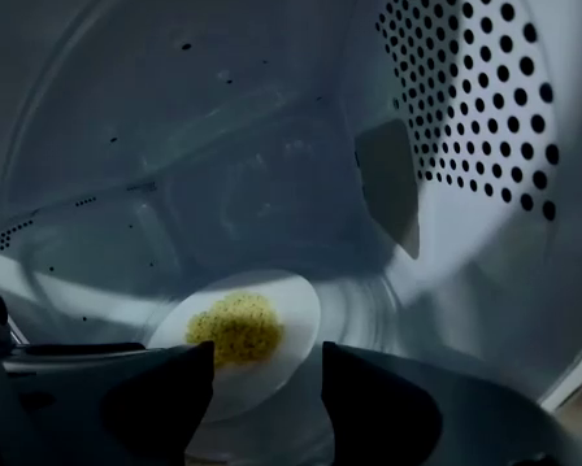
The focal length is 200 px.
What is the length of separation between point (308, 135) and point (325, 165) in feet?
0.140

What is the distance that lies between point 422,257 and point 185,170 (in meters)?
0.294

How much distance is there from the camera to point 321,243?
263 millimetres

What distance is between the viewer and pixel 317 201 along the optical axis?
0.263m

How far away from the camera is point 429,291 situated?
8.2cm

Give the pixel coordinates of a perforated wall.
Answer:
(478, 79)

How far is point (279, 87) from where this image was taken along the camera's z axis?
16.2 cm

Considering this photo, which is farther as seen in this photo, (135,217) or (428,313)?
(135,217)

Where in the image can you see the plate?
(269, 382)

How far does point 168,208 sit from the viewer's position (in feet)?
0.918

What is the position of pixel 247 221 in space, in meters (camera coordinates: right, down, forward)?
(-0.063, -0.017, 0.281)

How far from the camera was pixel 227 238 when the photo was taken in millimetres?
292

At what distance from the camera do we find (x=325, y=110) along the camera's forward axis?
212mm

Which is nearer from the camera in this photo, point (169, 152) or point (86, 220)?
point (86, 220)

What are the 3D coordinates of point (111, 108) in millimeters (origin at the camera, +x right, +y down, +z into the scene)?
(-130, -98, 99)

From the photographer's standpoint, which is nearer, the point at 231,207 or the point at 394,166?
the point at 394,166

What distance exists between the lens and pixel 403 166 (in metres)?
0.086

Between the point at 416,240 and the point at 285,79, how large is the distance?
162 mm

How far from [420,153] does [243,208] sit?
0.781 ft
